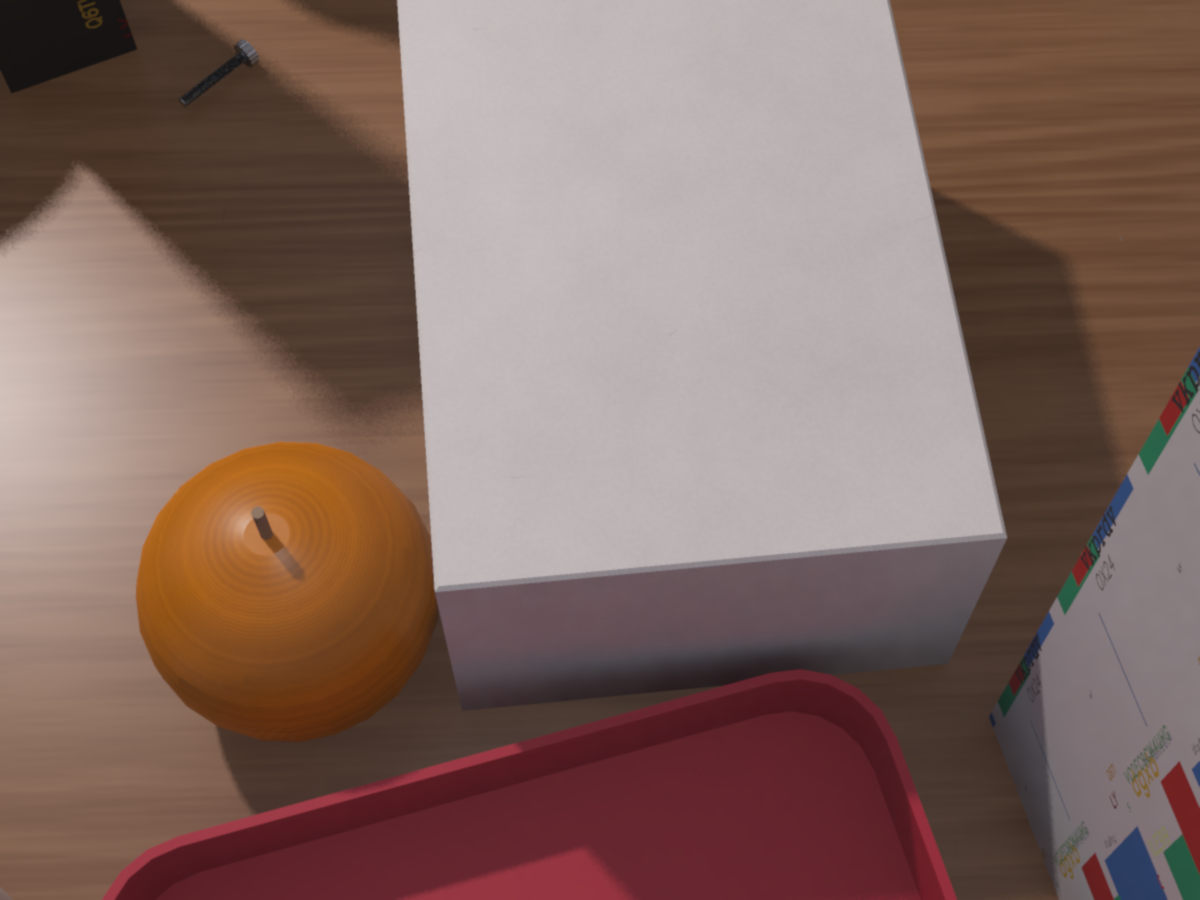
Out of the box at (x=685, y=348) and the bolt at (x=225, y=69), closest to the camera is the box.
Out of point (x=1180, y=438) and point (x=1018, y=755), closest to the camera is point (x=1180, y=438).
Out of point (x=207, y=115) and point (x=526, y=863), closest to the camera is point (x=526, y=863).
